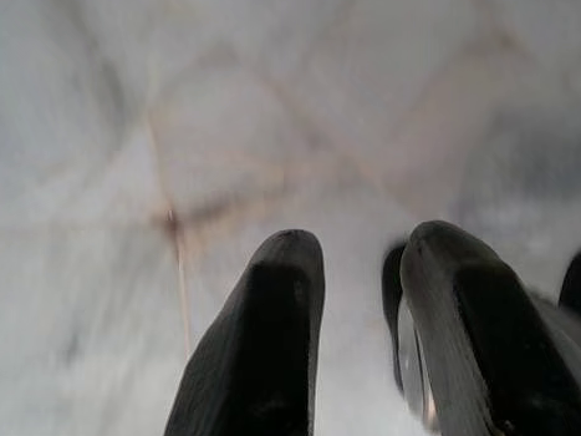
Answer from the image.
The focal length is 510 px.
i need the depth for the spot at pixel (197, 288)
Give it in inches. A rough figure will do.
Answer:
The spot at pixel (197, 288) sits about 27 inches away.
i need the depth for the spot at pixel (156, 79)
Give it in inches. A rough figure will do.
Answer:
The spot at pixel (156, 79) sits about 27 inches away.
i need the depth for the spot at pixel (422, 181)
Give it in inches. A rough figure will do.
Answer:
The spot at pixel (422, 181) sits about 25 inches away.
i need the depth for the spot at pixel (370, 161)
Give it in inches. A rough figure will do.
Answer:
The spot at pixel (370, 161) sits about 25 inches away.
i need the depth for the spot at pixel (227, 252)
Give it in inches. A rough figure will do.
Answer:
The spot at pixel (227, 252) sits about 26 inches away.
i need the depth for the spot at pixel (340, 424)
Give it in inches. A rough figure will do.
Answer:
The spot at pixel (340, 424) sits about 25 inches away.
